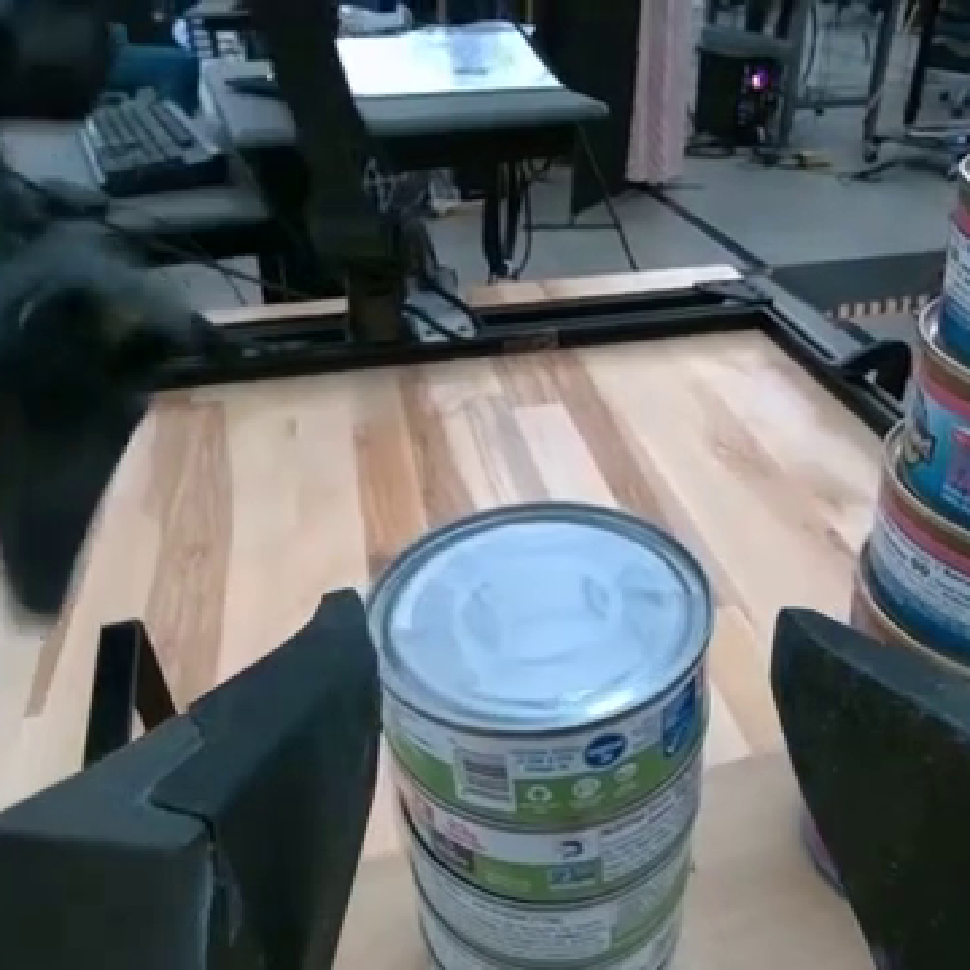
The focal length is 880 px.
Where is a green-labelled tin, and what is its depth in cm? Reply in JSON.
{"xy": [575, 863], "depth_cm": 20.7}
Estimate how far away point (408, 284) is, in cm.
80.7
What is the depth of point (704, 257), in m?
3.479
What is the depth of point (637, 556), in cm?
22.3
